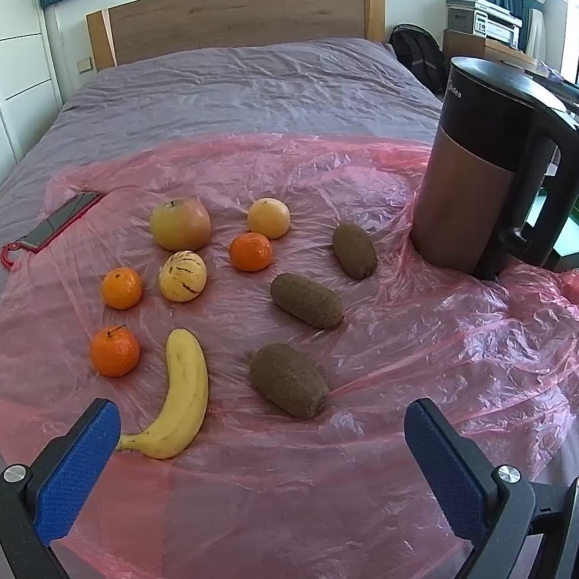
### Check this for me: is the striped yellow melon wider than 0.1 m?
No

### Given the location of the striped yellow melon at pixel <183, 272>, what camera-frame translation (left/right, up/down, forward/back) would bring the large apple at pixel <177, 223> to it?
Right 0.020 m / down 0.063 m / back 0.050 m

